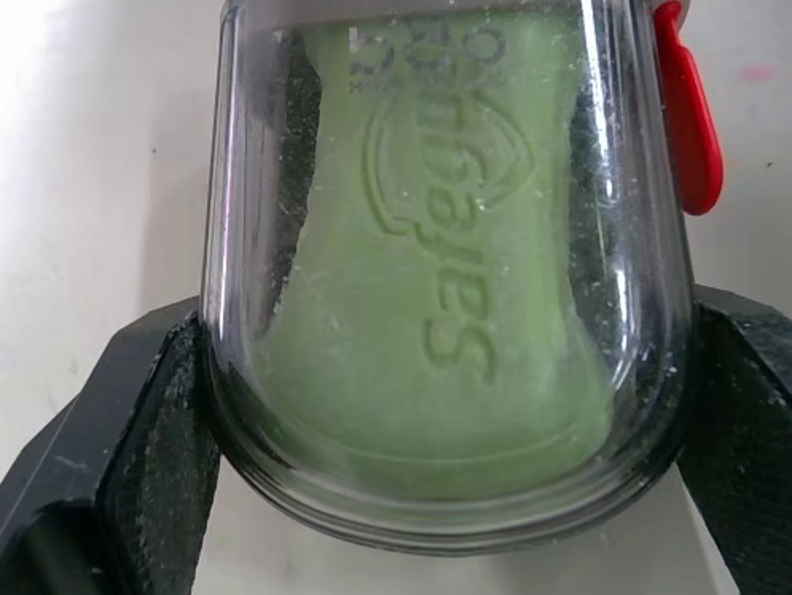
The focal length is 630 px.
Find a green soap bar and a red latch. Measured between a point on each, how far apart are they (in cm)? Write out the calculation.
Green soap bar: at (437, 289), depth ≈ 7.4 cm
Red latch: at (684, 128), depth ≈ 9.0 cm
Difference in the image plane ≈ 4.3 cm
Depth difference = 9.0 - 7.4 = 1.6 cm
Distance = √(difference in the image plane² + depth difference²) = √(4.3² + 1.6²) = 4.6 cm
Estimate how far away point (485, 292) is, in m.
0.07
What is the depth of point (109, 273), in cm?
13.8
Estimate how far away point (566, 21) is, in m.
0.08
